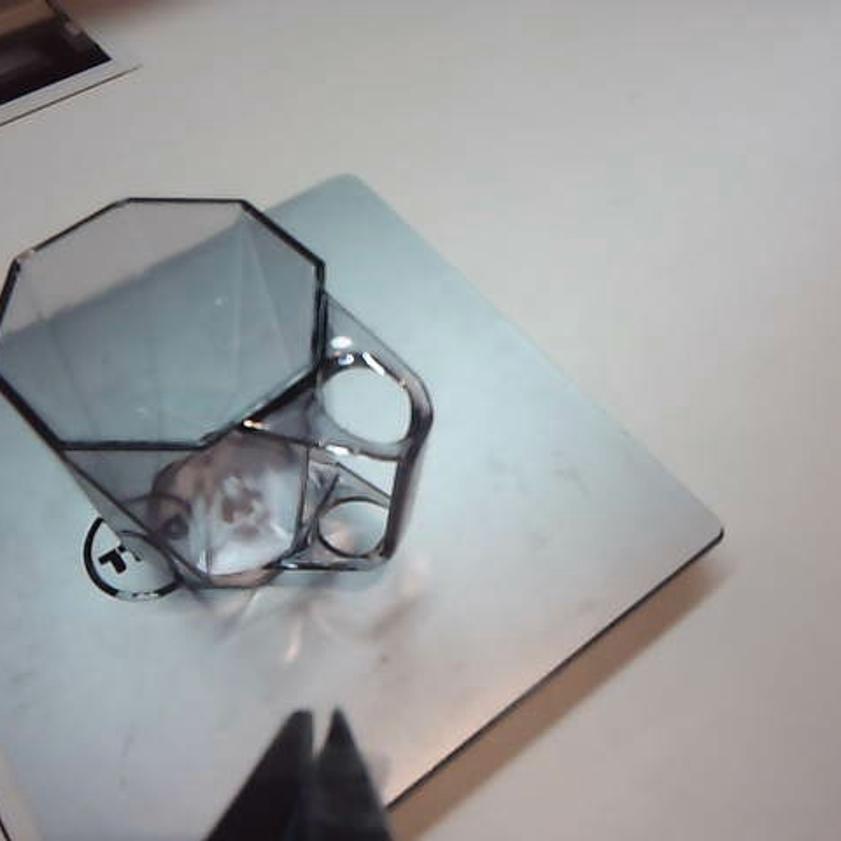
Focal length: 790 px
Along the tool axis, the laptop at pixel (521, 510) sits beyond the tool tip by 16.1 cm.
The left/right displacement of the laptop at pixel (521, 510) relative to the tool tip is 5.1 cm right.
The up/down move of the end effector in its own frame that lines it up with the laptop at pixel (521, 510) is 8.1 cm down.
